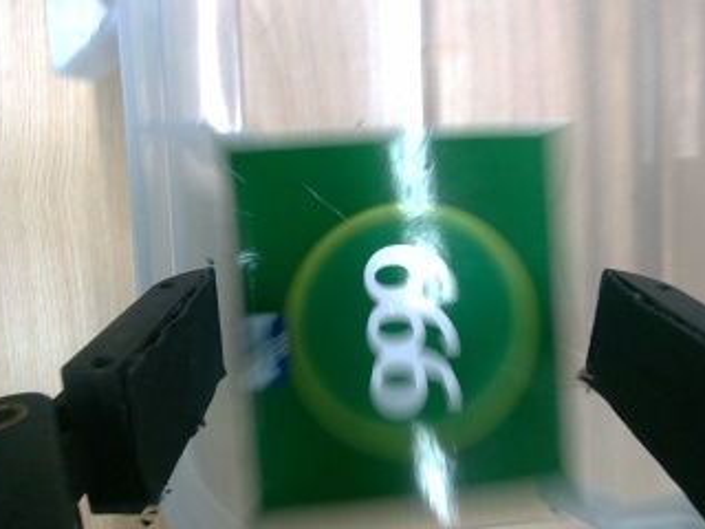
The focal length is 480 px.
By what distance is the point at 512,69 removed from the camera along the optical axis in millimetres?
198

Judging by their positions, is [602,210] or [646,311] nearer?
[646,311]

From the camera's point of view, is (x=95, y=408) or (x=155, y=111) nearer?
(x=95, y=408)

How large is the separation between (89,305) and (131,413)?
0.149 metres

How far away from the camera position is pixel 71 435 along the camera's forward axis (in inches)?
2.56

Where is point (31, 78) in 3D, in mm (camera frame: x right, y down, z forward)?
(-126, -73, 190)

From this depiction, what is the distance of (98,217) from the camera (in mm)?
192

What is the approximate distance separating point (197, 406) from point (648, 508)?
0.720ft

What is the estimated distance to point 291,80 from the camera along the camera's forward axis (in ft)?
0.637

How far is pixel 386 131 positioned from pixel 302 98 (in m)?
0.037

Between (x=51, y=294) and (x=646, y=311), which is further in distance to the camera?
(x=51, y=294)

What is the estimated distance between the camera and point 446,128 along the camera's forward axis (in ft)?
0.648

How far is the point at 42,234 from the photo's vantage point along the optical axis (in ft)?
0.628

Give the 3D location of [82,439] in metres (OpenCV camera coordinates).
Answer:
(-0.036, 0.024, 0.065)

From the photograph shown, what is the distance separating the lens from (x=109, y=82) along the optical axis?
19.1 centimetres

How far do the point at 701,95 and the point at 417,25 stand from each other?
127mm

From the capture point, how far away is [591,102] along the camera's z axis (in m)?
0.200
